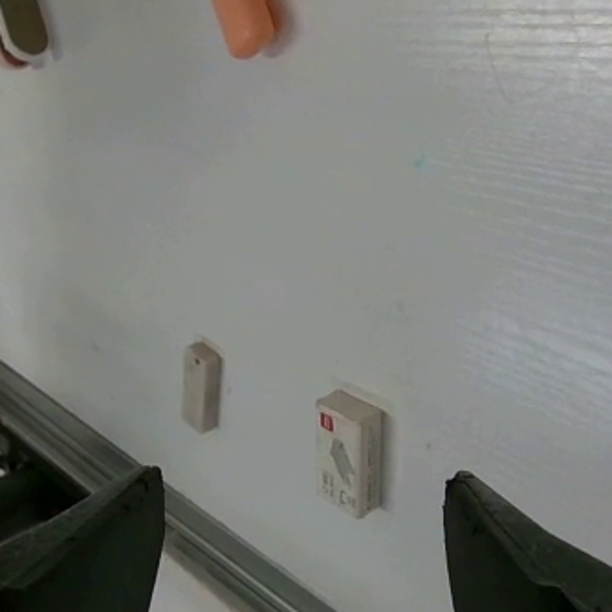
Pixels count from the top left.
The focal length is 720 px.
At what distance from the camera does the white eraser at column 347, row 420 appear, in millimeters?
Roughly 327 mm
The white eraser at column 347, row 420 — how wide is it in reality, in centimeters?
Roughly 3.2 cm
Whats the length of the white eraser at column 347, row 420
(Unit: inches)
Roughly 2.3 in
